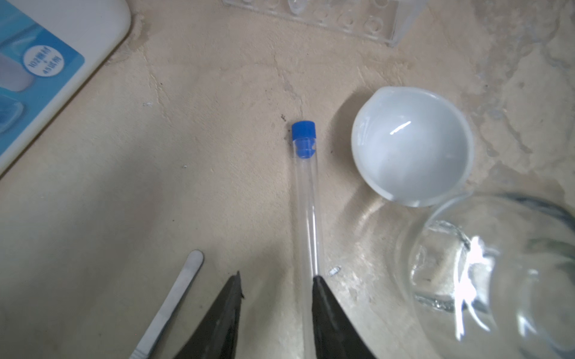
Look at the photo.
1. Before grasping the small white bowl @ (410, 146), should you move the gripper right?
Yes
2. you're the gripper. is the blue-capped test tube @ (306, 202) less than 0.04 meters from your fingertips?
No
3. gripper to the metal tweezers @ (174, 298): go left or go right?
left
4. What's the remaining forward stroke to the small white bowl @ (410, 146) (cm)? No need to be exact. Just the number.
6
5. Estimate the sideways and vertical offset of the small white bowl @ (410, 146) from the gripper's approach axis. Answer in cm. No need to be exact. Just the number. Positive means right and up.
(9, 5)
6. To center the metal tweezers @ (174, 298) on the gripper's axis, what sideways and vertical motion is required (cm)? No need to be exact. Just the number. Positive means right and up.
(-6, -4)
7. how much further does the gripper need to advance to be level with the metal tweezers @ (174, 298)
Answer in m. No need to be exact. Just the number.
0.02
